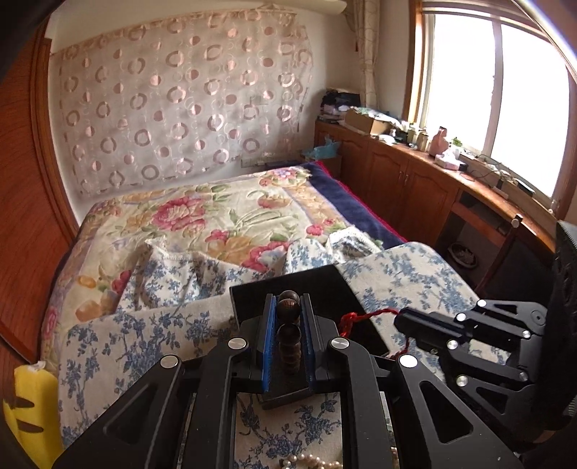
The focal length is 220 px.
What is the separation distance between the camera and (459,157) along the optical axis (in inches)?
44.38

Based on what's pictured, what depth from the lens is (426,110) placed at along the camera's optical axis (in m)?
1.369

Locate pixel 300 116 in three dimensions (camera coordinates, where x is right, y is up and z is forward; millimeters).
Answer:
(114, 1225, 1850)

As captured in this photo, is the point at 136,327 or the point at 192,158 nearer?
the point at 136,327

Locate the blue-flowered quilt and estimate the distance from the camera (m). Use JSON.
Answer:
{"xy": [144, 325], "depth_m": 0.236}

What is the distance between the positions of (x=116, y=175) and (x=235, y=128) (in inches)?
45.06

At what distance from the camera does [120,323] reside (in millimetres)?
230

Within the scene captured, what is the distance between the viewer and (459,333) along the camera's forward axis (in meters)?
0.108

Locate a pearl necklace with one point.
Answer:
(314,461)

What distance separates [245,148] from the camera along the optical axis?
73.26 inches

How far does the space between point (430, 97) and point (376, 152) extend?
81.8 centimetres

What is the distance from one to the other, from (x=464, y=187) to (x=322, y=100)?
62.19 inches

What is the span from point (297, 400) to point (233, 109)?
1.978 m

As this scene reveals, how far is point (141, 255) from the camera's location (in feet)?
2.282

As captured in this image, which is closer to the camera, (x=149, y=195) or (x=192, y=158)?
(x=149, y=195)

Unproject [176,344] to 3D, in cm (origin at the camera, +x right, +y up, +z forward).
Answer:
(-13.6, -12.0, 22.6)

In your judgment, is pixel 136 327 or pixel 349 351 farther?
pixel 136 327

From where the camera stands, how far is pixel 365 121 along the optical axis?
1.441 metres

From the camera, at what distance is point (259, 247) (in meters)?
0.790
